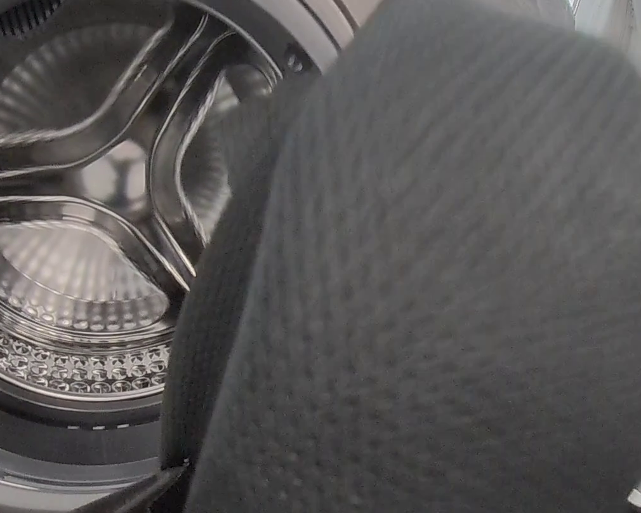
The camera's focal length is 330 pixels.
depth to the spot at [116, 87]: 32.5 centimetres
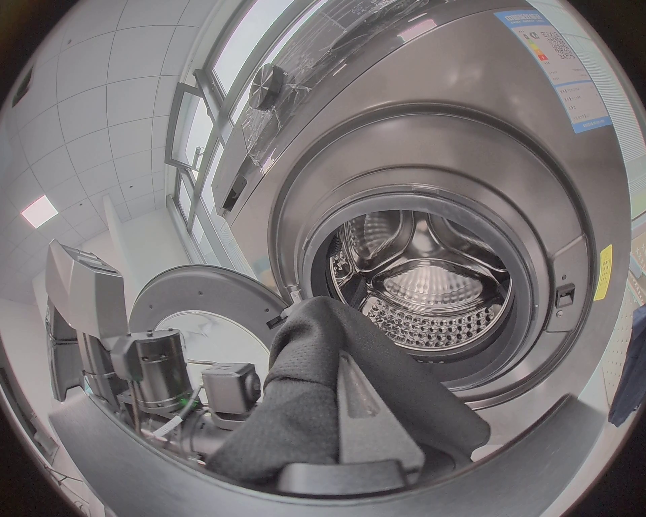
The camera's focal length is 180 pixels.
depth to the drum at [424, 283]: 46.7 centimetres
